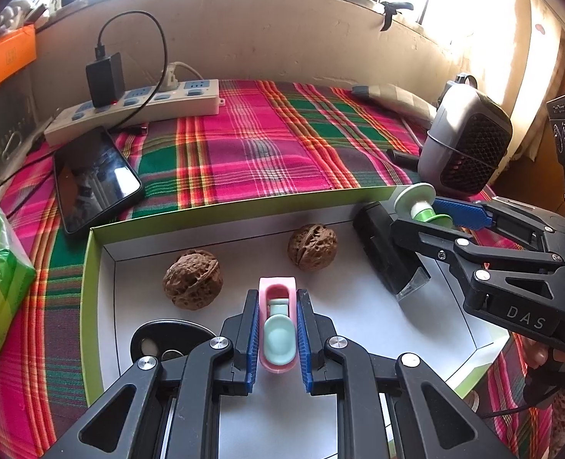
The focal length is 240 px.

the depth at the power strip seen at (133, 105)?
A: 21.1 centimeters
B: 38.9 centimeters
A: 21.1 centimeters

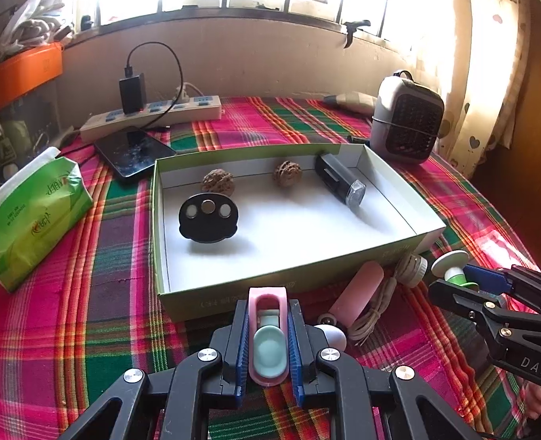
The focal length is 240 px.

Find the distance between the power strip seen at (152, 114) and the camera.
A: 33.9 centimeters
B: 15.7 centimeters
A: 33.9 centimeters

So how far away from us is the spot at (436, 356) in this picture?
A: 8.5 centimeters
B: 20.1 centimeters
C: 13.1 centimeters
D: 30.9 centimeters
C: 13.1 centimeters

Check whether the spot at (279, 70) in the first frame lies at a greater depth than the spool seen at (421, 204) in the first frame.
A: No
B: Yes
B: Yes

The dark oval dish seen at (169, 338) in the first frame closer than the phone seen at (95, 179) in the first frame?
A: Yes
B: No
A: Yes

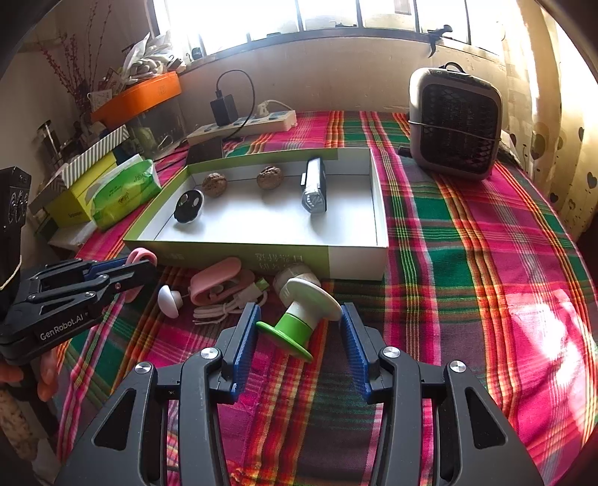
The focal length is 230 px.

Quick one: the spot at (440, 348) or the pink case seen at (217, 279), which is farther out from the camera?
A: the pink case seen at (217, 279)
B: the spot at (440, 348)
A: the pink case seen at (217, 279)

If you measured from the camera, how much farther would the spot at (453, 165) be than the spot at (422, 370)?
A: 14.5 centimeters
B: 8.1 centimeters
A: 14.5 centimeters

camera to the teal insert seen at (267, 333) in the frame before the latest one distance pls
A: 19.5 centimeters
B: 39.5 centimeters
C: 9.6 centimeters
C: 9.6 centimeters

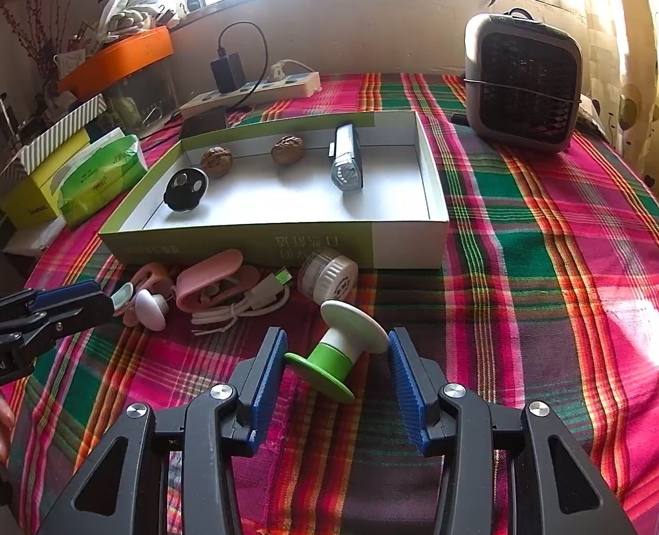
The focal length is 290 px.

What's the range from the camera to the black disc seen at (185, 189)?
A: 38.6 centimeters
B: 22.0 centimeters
B: 22.0 centimeters

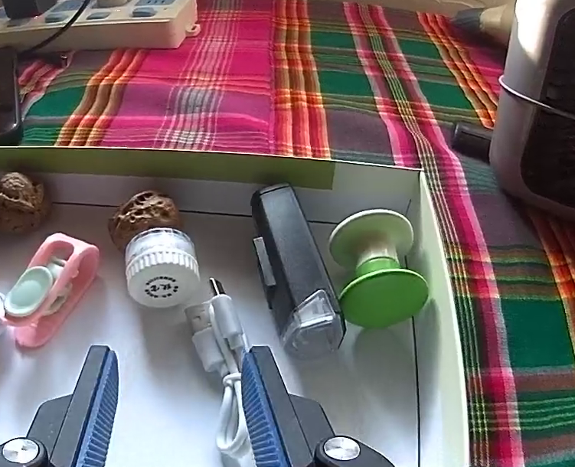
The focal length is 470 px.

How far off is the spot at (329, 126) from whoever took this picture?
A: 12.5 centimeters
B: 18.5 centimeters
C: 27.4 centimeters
C: 27.4 centimeters

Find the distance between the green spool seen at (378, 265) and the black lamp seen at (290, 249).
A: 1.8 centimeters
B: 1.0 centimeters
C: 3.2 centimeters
C: 3.2 centimeters

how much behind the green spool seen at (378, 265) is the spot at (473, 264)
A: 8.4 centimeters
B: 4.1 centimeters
B: 4.1 centimeters

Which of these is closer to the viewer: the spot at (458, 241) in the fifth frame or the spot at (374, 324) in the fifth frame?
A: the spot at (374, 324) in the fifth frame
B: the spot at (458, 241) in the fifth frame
A: the spot at (374, 324) in the fifth frame

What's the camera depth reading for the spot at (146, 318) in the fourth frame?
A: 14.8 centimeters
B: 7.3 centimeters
A: 14.8 centimeters

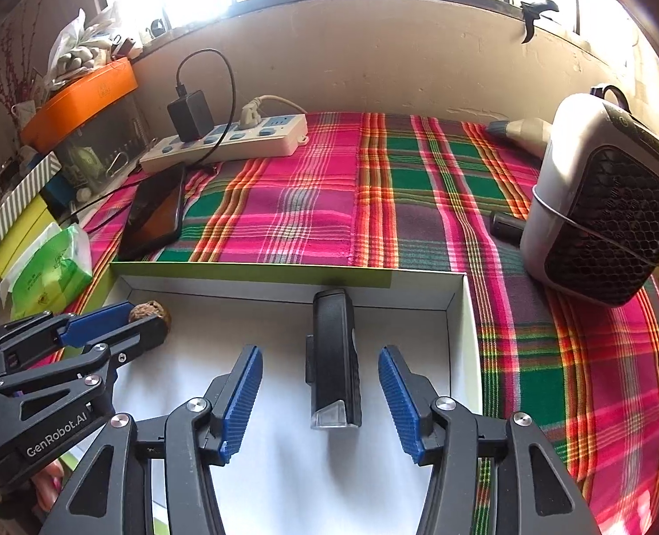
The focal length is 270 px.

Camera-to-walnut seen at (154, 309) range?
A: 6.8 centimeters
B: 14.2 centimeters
B: 14.2 centimeters

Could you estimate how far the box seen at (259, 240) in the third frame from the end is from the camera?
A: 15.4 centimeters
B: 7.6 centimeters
A: 15.4 centimeters

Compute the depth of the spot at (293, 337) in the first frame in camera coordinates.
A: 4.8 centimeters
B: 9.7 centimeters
B: 9.7 centimeters

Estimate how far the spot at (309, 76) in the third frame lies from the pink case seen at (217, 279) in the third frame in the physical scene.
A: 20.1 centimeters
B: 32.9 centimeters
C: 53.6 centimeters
C: 53.6 centimeters

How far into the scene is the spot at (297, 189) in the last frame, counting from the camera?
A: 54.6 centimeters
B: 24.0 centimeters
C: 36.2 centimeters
B: 24.0 centimeters

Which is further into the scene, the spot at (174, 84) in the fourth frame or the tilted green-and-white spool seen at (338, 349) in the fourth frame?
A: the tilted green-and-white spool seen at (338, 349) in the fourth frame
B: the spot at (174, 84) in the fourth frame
B: the spot at (174, 84) in the fourth frame

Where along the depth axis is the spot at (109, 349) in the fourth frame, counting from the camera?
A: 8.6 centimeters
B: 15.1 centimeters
B: 15.1 centimeters

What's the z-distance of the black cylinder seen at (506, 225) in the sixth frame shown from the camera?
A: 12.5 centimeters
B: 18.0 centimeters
B: 18.0 centimeters

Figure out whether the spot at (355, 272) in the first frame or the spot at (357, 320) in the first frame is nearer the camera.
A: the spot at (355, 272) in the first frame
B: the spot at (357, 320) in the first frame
B: the spot at (357, 320) in the first frame

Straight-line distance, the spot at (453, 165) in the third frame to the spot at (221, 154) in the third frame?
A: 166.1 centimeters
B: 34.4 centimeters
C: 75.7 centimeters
B: 34.4 centimeters

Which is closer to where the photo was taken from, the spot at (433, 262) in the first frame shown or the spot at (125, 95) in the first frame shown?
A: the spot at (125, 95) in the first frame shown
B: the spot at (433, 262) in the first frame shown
B: the spot at (433, 262) in the first frame shown

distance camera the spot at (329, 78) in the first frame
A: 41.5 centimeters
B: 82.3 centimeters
A: 41.5 centimeters

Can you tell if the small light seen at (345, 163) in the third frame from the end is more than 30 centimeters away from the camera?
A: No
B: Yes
A: No

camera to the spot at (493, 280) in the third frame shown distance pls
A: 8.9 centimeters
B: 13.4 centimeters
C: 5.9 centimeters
B: 13.4 centimeters

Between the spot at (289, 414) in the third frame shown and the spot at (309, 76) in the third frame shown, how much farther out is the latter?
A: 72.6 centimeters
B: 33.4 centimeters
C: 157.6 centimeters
B: 33.4 centimeters

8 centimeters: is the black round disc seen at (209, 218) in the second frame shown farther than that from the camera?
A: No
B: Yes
B: Yes

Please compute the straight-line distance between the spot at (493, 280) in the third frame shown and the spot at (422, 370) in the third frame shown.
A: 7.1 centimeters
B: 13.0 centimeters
B: 13.0 centimeters

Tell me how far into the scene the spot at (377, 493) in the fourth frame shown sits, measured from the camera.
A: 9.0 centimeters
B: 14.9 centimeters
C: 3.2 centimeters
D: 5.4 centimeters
A: 9.0 centimeters

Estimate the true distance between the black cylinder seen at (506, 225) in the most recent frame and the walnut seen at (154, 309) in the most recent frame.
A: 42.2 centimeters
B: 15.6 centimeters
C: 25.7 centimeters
C: 25.7 centimeters

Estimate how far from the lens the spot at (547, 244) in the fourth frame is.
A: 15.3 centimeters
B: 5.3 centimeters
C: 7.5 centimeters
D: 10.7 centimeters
A: 15.3 centimeters

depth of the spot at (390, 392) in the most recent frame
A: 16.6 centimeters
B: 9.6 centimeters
B: 9.6 centimeters

